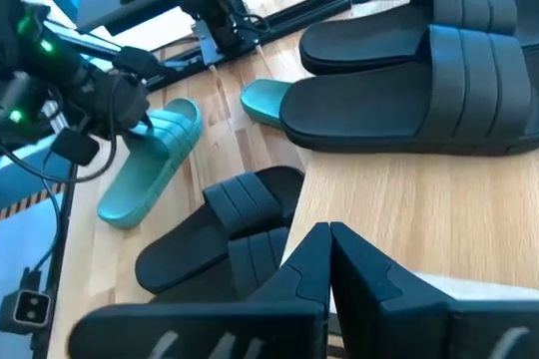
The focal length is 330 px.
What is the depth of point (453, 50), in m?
0.237
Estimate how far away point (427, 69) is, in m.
0.287
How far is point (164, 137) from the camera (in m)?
0.523
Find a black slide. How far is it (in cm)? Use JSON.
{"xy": [485, 99], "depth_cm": 22.4}
